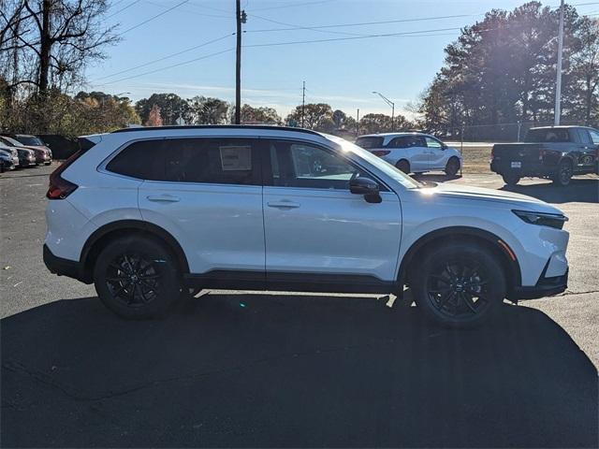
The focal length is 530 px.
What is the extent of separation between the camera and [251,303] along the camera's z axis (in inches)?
224

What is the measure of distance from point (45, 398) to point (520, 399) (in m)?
3.23

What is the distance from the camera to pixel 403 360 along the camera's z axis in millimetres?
4223

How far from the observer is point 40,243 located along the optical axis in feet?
28.3

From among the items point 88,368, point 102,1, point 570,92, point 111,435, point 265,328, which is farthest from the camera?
point 570,92

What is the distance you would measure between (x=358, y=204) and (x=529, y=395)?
2049mm

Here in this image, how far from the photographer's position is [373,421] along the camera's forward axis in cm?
332

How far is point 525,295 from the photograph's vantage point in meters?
4.77

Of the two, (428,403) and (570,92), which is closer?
(428,403)

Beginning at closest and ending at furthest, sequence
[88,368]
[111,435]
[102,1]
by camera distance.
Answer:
[111,435]
[88,368]
[102,1]

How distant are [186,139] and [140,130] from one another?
0.53 metres

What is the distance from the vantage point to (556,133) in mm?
17625

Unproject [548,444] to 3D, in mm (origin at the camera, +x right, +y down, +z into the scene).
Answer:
(1441, 1273, 3076)

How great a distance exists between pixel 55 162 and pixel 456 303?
115ft

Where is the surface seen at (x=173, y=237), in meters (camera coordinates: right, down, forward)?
(-1.18, 0.12, 4.98)

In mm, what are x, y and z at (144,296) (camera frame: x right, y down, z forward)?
(-1483, 694, 5098)

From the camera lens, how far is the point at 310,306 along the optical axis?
5.61m

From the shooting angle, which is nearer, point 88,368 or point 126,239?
point 88,368

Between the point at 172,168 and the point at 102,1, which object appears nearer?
the point at 172,168

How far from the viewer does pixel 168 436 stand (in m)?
3.18

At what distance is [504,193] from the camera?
5453 millimetres

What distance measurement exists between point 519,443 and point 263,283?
257 cm

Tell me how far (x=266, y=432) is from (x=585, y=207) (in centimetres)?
1205
